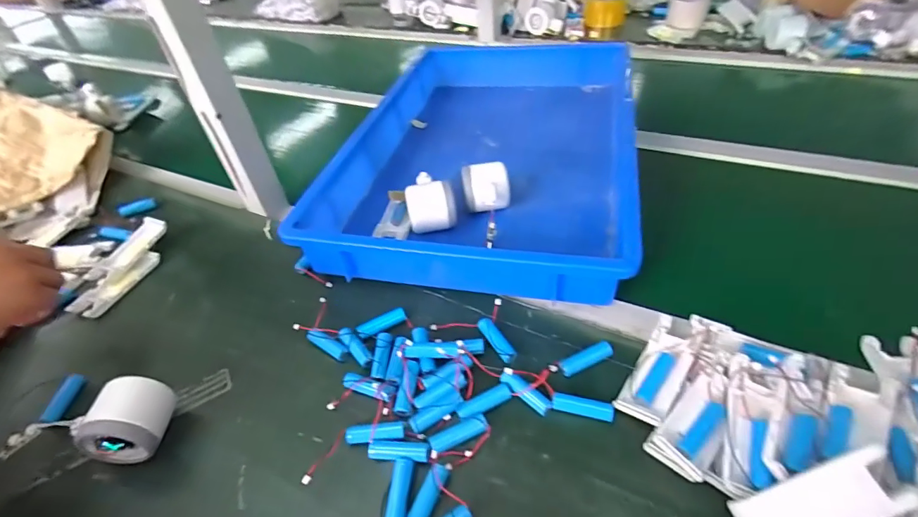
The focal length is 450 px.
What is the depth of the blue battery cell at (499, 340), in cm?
44.2
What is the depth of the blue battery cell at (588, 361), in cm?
41.9
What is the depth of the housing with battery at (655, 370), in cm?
39.6
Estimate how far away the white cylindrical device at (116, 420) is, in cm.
39.3
